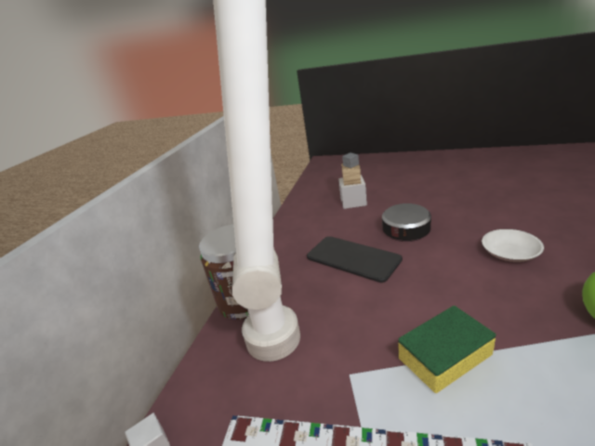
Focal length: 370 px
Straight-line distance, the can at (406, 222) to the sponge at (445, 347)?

About 0.270 m

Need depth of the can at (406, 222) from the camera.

About 0.631 m

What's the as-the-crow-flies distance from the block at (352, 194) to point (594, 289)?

About 0.435 m

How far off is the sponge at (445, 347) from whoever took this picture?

About 0.400 m

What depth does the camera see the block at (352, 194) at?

About 0.765 m

